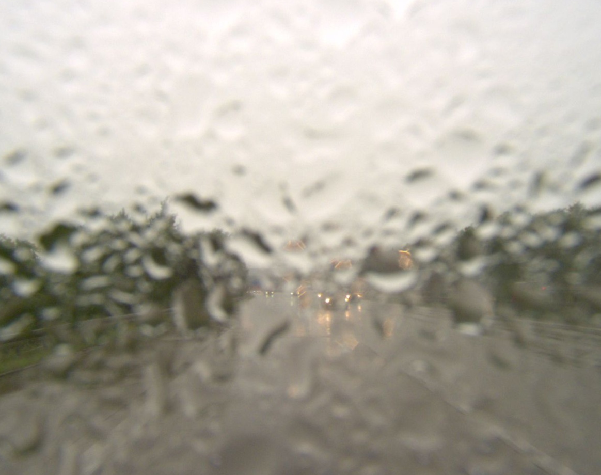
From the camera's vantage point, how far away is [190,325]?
26.4 m

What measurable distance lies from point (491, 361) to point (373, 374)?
274 cm

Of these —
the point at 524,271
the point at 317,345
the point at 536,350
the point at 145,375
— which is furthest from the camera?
the point at 524,271

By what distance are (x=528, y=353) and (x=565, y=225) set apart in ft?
204

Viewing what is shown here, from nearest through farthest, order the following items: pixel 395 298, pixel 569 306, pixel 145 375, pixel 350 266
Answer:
pixel 145 375
pixel 569 306
pixel 395 298
pixel 350 266

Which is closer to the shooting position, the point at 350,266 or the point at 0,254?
the point at 0,254

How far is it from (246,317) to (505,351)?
18.3m

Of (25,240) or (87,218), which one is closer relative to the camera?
(87,218)

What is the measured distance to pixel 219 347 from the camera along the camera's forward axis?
43.9ft

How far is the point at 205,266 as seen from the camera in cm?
5623

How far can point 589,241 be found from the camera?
6318cm

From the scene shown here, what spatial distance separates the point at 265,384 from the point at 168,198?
1859 inches

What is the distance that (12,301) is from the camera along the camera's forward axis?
44.8m

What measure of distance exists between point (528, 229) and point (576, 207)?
7.22 m

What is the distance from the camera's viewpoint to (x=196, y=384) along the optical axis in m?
8.13

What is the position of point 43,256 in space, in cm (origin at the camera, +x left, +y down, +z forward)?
(3545, 275, 6270)

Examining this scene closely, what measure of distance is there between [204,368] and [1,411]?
160 inches

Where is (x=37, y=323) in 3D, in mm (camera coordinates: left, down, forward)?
(22944, 7509, 39081)

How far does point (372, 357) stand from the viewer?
10.5 m

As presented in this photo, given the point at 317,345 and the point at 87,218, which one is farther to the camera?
the point at 87,218

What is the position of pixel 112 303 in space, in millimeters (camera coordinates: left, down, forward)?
(11258, 3952, 27062)

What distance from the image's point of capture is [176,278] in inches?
1644

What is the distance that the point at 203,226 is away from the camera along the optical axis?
52.9 meters
